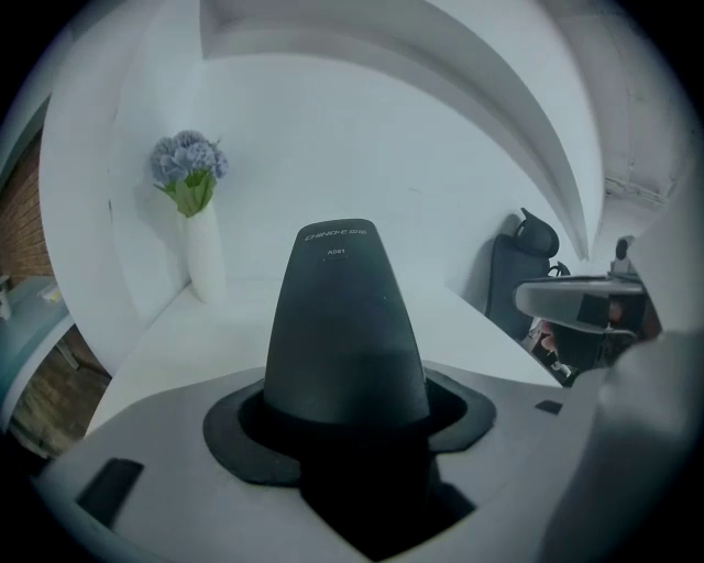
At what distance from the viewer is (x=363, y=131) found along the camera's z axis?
0.303 m

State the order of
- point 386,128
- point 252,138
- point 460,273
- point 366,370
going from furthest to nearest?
point 460,273
point 386,128
point 252,138
point 366,370

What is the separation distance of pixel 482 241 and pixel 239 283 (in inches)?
32.67

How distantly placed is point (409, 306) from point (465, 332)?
156mm

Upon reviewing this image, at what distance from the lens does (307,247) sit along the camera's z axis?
0.100m

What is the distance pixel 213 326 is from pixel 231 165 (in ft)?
1.080

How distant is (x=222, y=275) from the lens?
29.3cm

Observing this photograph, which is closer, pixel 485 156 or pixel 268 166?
pixel 268 166

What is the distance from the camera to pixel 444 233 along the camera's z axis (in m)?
0.487

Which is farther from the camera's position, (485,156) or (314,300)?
(485,156)

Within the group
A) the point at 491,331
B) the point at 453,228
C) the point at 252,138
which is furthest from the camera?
the point at 453,228

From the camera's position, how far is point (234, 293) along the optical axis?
33.1cm

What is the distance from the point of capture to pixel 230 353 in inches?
7.98

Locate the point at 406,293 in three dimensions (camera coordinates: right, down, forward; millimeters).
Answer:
(160, 38, 483)

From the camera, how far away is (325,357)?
0.211ft

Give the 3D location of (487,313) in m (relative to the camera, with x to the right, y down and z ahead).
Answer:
(0.558, 0.140, 0.570)

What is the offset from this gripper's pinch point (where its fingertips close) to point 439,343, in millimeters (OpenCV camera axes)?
(169, 77, 196)

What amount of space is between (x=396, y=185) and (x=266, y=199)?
31.4 cm

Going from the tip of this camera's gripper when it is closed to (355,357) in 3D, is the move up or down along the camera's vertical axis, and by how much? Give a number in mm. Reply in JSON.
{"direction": "up", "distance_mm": 22}

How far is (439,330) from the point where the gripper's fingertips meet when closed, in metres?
0.308

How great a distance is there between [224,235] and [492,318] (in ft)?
3.084

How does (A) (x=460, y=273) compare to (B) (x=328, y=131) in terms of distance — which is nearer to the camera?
(B) (x=328, y=131)

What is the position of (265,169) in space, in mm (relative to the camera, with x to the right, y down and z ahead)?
(-187, -237, 293)

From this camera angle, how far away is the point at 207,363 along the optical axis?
17.5cm

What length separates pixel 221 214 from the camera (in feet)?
1.004

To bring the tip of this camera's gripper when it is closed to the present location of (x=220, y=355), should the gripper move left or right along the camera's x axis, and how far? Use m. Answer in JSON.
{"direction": "left", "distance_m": 0.202}

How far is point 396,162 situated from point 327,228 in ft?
1.241
